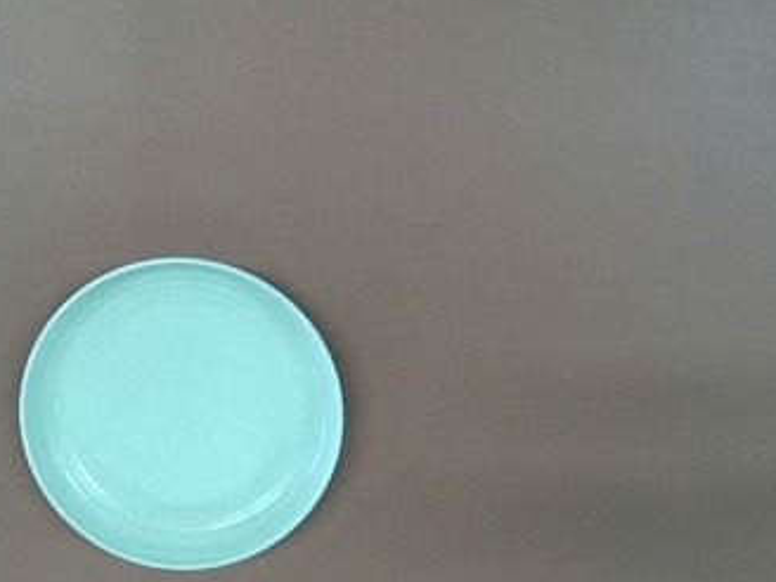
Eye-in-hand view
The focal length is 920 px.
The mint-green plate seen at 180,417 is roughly 20 cm across.
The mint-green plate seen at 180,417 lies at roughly 58 cm from the camera.
